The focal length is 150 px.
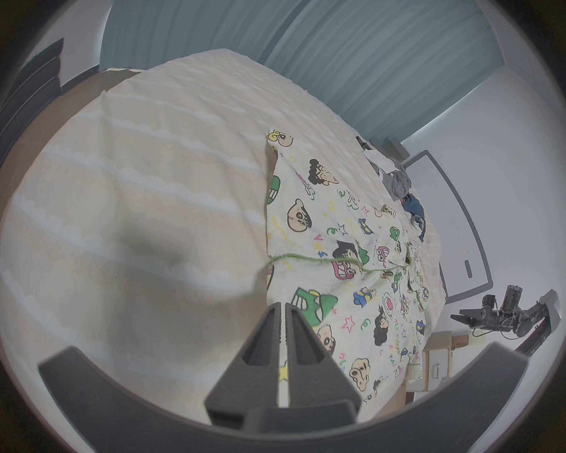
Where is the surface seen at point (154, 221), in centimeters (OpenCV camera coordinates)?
(-11.2, -0.4, 10.8)

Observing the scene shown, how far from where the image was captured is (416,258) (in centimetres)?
42.2

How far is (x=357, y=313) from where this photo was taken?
17.4 cm

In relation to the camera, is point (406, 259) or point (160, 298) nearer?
point (160, 298)

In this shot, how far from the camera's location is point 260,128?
25.8 cm

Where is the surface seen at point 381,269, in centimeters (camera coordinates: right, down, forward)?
(19.2, 8.4, 26.1)

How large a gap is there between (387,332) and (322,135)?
1.753 feet

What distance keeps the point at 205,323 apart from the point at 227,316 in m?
0.019

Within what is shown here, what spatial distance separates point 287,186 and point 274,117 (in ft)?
0.780

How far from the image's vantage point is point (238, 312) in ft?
0.379

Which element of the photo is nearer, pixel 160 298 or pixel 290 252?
pixel 160 298

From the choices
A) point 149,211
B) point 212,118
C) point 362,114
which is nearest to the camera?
point 149,211

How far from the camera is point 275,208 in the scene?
7.29 inches

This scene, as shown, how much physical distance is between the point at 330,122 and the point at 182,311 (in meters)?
0.837

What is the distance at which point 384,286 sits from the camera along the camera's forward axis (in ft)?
0.806

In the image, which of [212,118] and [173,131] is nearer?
[173,131]

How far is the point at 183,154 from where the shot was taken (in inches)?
5.96

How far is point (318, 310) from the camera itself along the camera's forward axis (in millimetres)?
111

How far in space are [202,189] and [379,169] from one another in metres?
0.762

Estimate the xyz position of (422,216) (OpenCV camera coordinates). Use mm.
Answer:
(828, -54, 706)

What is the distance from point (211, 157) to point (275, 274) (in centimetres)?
15.9

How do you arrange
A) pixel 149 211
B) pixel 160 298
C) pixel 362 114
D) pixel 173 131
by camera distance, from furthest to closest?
pixel 362 114 > pixel 173 131 > pixel 149 211 > pixel 160 298

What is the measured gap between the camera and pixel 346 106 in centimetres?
113.0
